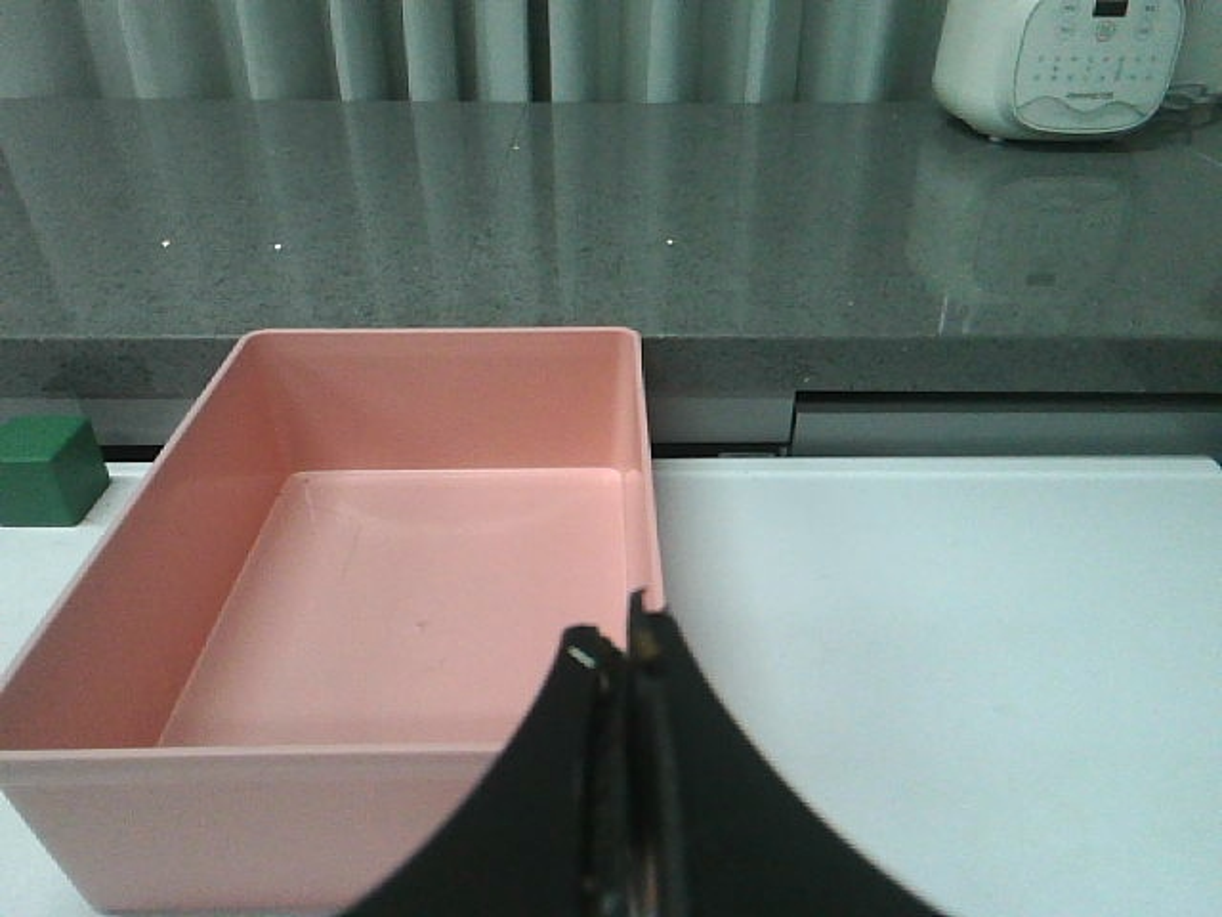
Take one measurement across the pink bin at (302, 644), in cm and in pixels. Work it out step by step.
Physical size ~ 36.8 cm
Edge pixels: (60, 862), (597, 329)
Size in pixels = sqrt((597 - 60)**2 + (862 - 329)**2) = 757 px
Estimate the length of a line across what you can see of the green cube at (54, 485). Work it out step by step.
Physical size ~ 6.5 cm
Edge pixels: (54, 417), (54, 524)
Size in pixels = 524 - 417 = 107 px
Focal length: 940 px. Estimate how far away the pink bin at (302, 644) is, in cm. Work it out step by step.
Distance = focal length * physical size / size in pixels = 940 * 36.8 / 757 = 45.7 cm
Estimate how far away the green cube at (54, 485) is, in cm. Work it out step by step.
Distance = focal length * physical size / size in pixels = 940 * 6.5 / 107 = 57.1 cm
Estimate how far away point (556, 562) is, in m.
0.542
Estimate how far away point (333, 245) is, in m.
0.717
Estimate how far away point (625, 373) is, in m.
0.564
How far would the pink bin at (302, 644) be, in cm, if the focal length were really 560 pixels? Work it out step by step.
Distance = focal length * physical size / size in pixels = 560 * 36.8 / 757 = 27.2 cm
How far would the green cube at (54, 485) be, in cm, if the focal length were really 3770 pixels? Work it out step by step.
Distance = focal length * physical size / size in pixels = 3770 * 6.5 / 107 = 229.0 cm
